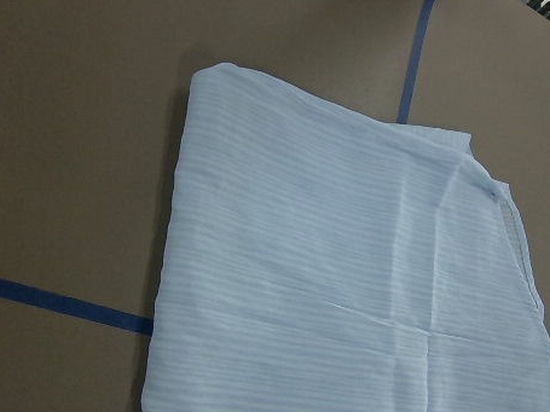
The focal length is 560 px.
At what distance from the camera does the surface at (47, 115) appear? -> I'd estimate 13.9 inches.
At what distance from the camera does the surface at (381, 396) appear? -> I'd estimate 15.8 inches.
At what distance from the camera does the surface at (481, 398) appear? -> I'd estimate 17.2 inches.
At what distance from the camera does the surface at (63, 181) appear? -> I'd estimate 13.8 inches.
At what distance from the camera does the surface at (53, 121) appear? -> I'd estimate 14.0 inches.
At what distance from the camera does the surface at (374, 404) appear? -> I'd estimate 15.6 inches.
